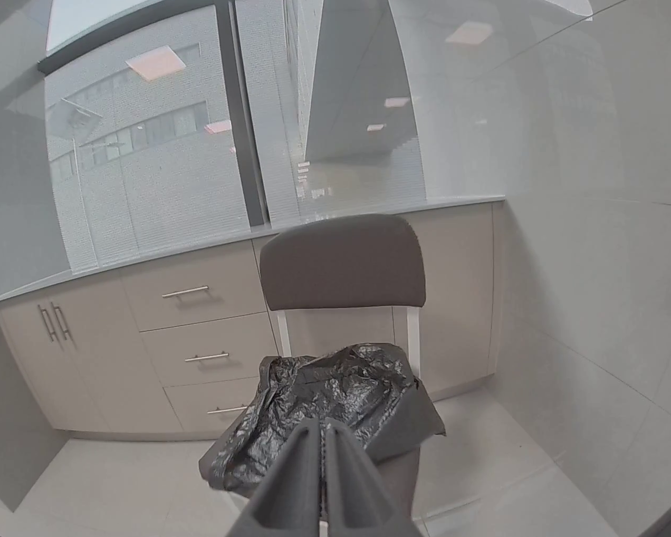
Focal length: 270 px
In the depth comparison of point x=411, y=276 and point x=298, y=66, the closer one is point x=411, y=276.
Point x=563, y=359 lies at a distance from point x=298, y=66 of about 150 cm.
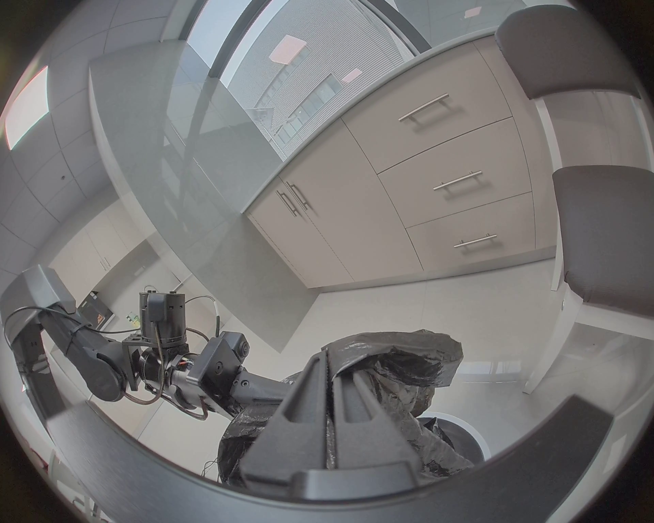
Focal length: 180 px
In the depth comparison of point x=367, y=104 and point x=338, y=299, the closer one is point x=367, y=104.
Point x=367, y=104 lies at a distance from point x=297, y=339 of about 116 cm.
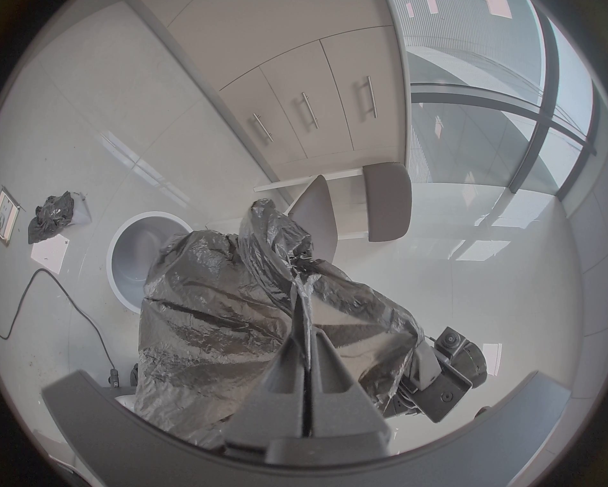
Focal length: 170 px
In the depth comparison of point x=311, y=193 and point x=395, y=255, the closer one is point x=311, y=193.
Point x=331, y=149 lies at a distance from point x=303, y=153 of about 14 cm.
